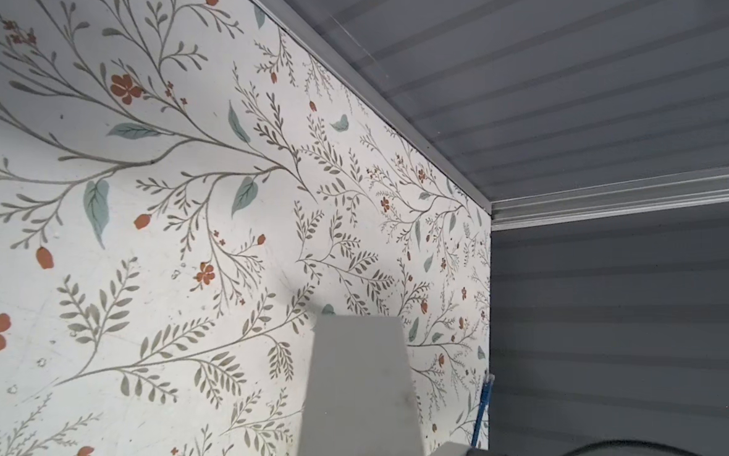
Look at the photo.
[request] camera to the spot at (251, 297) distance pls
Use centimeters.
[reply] 28.7 cm or so.
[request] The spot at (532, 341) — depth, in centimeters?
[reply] Roughly 68.5 cm.
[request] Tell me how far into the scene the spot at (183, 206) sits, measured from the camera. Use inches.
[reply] The camera is 10.0 in from the spot at (183, 206).
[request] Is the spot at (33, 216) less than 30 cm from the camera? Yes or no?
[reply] Yes.
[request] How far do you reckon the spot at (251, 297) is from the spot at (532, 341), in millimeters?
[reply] It comes to 552 mm.
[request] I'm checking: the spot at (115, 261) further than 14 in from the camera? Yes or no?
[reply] No.
